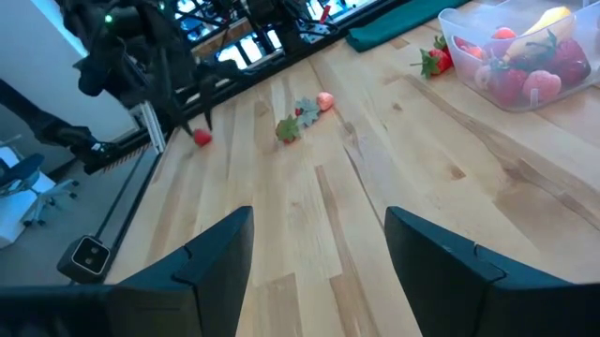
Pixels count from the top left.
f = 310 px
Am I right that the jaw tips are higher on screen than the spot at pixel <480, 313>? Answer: yes
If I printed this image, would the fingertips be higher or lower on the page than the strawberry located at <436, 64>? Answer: lower
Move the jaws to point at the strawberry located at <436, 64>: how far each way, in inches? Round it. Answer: 7 right and 2 up
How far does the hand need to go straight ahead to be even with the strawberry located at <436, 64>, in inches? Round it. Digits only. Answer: 13
